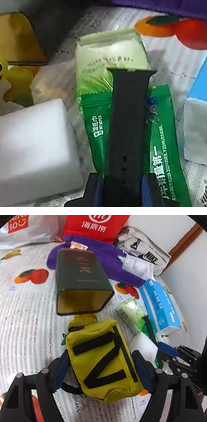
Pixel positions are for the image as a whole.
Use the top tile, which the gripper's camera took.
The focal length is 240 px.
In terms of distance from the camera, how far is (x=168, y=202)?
0.307 feet

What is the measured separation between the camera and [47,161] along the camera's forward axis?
0.386 feet

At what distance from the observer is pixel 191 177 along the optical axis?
127 millimetres

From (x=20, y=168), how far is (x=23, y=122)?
0.031 m

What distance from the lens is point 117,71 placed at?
150 mm

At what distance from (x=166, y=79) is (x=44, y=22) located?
0.118 metres

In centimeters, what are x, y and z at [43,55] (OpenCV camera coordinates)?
(-5.6, -4.5, 21.8)

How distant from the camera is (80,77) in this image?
16.4cm

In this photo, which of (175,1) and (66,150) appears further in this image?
(175,1)

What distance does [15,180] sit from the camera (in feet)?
0.378

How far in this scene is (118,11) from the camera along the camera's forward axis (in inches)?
10.39

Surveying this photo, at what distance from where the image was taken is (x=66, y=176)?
0.124 metres

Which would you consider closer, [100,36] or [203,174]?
[203,174]

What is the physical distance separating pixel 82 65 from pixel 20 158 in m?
0.079

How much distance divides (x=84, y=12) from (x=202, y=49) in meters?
0.145

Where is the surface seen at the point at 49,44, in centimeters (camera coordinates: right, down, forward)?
(-5.1, -5.6, 22.1)

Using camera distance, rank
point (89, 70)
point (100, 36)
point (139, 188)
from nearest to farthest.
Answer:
point (139, 188) < point (89, 70) < point (100, 36)
